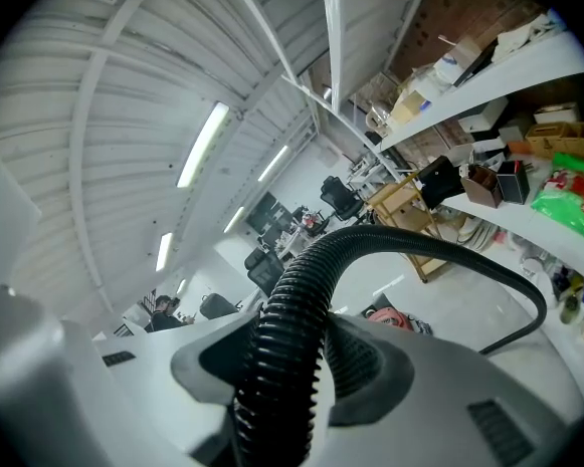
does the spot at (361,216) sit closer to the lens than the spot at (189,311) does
yep
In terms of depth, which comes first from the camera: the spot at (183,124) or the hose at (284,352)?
the hose at (284,352)
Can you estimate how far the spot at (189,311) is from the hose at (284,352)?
6.88 m
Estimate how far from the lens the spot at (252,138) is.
2.93 m
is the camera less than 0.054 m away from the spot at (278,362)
nope
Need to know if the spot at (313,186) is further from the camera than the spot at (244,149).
yep
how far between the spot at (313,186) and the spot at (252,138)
2.62 m
